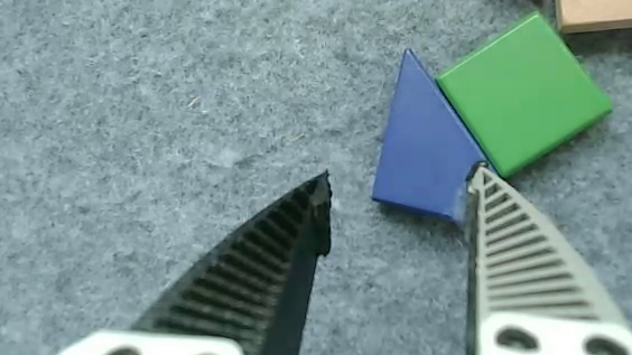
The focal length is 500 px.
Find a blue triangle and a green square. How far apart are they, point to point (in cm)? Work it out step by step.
Blue triangle: at (429, 152), depth ~ 14.4 cm
Green square: at (521, 92), depth ~ 14.1 cm
Gap across the image ~ 3.0 cm
Depth gap = 14.4 - 14.1 = 0.3 cm
Distance = sqrt(gap across the image**2 + depth gap**2) = sqrt(3.0**2 + 0.3**2) = 3.0 cm
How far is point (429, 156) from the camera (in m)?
0.14
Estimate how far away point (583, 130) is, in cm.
13.8
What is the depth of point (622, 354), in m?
0.07
